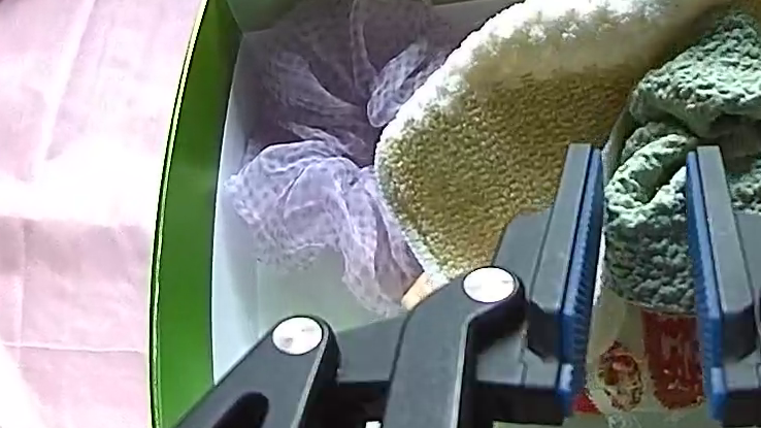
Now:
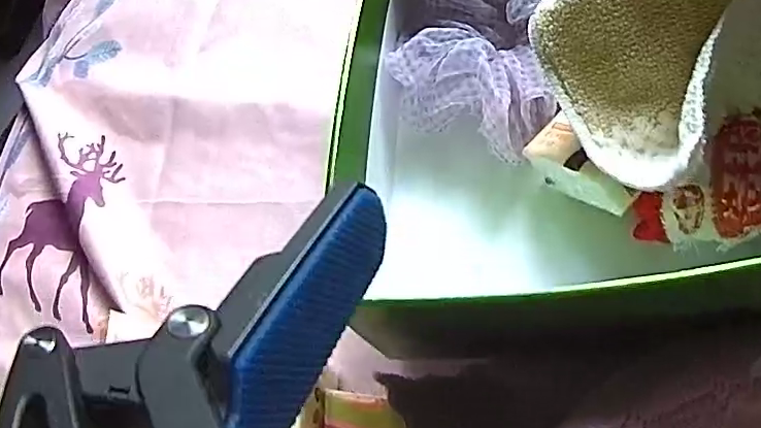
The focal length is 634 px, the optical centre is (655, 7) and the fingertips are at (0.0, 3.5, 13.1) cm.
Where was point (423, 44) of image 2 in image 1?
[266, 169]
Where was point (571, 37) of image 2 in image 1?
[428, 176]
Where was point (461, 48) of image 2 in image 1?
[311, 175]
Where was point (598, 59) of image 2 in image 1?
[467, 203]
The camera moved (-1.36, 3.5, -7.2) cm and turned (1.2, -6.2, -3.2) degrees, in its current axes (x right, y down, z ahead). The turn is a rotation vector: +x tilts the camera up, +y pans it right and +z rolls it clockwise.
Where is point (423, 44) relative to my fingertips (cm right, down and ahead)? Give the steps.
Match in image 1: (266, 169)
Lens distortion: too large to triangulate
Depth by eye: about 26.4 cm
Right of the camera: about -10.2 cm
Down from the camera: about 1.6 cm
From the fingertips = (right, down, depth) - fingertips = (-10.2, 1.6, 26.4) - (0.0, 3.5, 13.1) = (-10.2, -1.9, 13.3) cm
Would the fingertips close on that exact spot? no
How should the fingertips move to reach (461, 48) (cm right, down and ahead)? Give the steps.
Match in image 1: (311, 175)
Lens distortion: too large to triangulate
Depth by eye: about 25.9 cm
Right of the camera: about -8.2 cm
Down from the camera: about 1.8 cm
From the fingertips = (right, down, depth) - fingertips = (-8.2, 1.8, 25.9) - (0.0, 3.5, 13.1) = (-8.2, -1.7, 12.8) cm
Would the fingertips close on that exact spot? no
